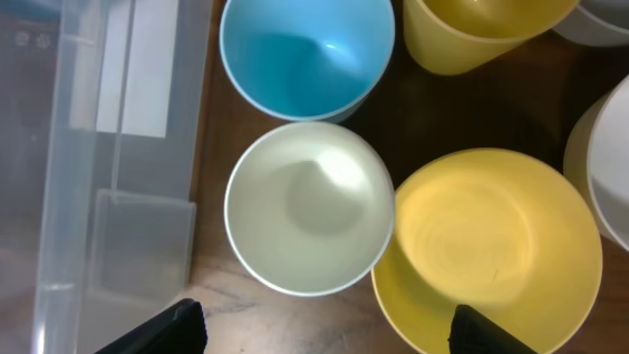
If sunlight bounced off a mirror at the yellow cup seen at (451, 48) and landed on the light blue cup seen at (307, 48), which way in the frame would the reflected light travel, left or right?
left

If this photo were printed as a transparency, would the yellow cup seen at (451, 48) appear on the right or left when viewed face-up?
right

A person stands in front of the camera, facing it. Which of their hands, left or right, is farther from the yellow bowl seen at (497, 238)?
right

